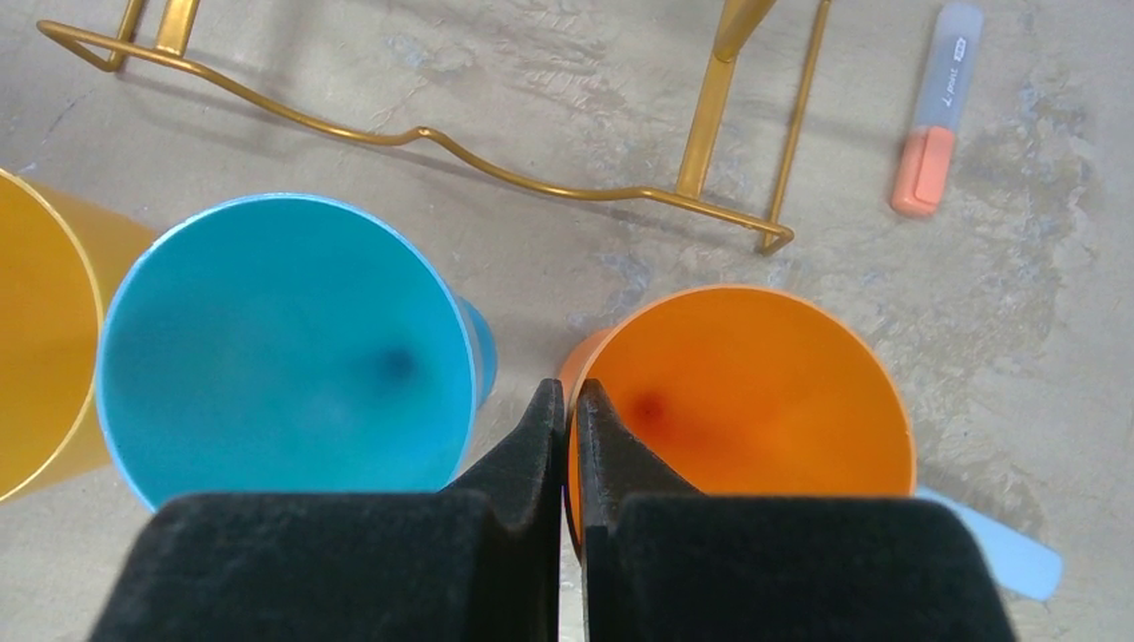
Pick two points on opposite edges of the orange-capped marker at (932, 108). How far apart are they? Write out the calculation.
Physical span ~ 2.1 cm
Edges: (917, 105), (959, 115)
Apparent span = sqrt((959 - 917)**2 + (115 - 105)**2) = 43 px
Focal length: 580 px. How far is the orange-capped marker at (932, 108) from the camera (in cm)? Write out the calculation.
Distance from the camera = focal length * physical span / apparent span = 580 * 2.1 / 43 = 28.3 cm
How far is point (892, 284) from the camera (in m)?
0.315
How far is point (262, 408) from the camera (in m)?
0.175
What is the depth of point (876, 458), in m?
0.136
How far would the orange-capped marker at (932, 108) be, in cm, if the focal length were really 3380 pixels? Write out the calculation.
Distance from the camera = focal length * physical span / apparent span = 3380 * 2.1 / 43 = 165.1 cm
